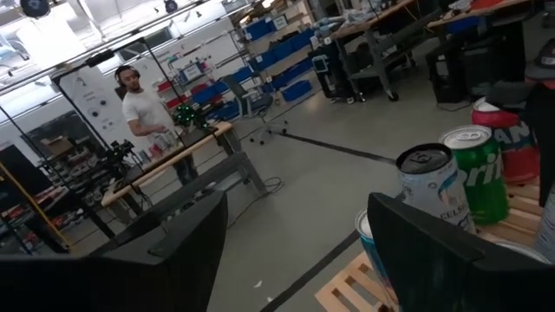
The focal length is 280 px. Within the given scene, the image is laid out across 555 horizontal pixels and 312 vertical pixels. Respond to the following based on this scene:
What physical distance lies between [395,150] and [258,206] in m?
1.423

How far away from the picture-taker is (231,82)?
4454 millimetres

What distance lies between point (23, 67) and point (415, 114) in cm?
537.8

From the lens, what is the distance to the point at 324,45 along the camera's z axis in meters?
3.885

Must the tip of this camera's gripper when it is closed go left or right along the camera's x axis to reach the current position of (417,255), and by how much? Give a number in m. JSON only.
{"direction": "right", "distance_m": 0.028}

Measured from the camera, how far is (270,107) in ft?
17.442

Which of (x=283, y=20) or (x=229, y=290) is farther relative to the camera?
(x=283, y=20)

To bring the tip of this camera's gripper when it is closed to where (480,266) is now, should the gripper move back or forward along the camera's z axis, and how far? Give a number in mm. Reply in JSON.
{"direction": "back", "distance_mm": 52}

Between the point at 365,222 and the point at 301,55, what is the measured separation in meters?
5.272

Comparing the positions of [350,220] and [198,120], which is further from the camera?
[198,120]

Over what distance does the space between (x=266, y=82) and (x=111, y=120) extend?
2504 millimetres

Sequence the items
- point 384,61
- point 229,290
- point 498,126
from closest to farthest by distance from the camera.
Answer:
point 498,126, point 229,290, point 384,61

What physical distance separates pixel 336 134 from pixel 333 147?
11.90 inches

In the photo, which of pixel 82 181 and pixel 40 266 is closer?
pixel 40 266

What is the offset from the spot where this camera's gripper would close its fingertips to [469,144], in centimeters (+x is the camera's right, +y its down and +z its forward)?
(21.3, -3.6, 21.6)

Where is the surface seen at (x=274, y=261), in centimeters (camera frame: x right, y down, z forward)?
(-3.5, 75.3, 205.8)

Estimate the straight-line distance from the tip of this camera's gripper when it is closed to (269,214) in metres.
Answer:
2.584

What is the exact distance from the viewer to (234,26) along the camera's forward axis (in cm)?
485.2

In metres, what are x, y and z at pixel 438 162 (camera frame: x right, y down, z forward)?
(0.157, 0.004, 0.275)

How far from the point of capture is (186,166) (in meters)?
2.773

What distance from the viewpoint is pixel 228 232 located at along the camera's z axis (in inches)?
106.04

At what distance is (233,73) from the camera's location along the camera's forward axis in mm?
4978

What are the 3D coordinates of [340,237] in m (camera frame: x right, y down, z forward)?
(0.432, 0.554, 1.982)

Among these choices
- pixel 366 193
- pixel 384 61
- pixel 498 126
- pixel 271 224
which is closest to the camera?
pixel 498 126

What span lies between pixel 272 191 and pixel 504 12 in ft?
8.765

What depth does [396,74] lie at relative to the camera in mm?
4328

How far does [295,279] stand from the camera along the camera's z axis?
5.989 ft
